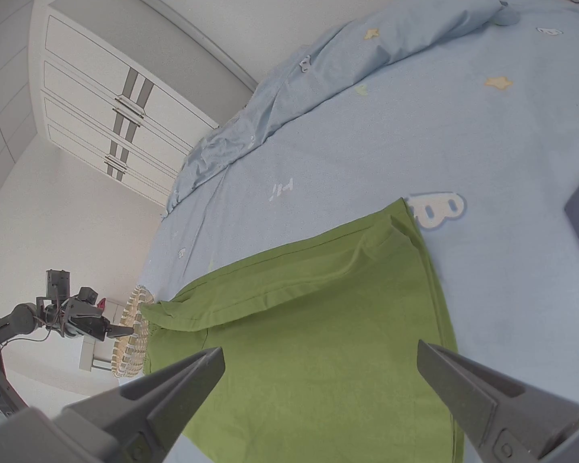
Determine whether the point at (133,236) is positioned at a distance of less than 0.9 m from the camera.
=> nope
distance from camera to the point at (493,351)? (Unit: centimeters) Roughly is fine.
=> around 8 cm
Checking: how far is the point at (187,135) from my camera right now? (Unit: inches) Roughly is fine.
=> around 51 in
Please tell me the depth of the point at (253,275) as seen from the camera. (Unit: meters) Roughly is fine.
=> around 0.27 m
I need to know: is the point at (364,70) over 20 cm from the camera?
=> yep
